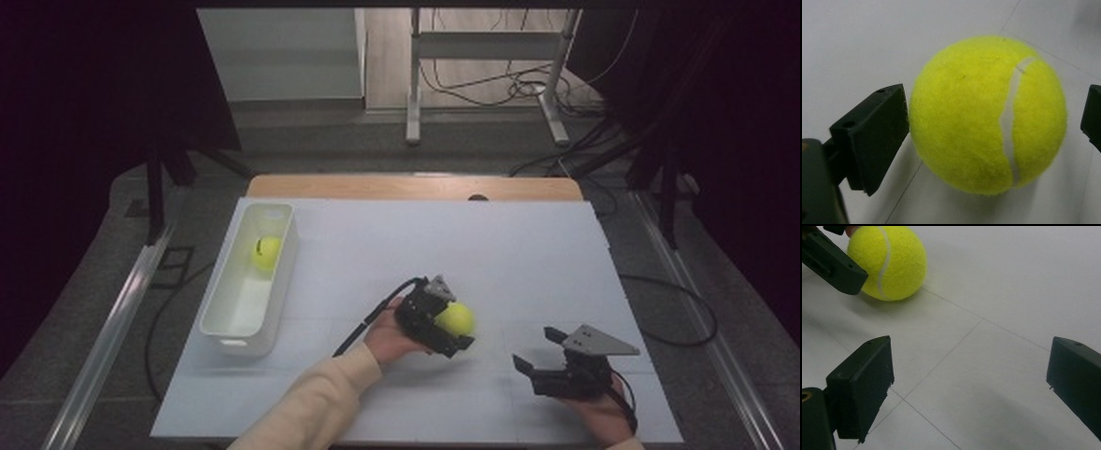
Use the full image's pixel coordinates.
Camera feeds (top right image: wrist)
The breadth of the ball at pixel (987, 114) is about 56 millimetres.
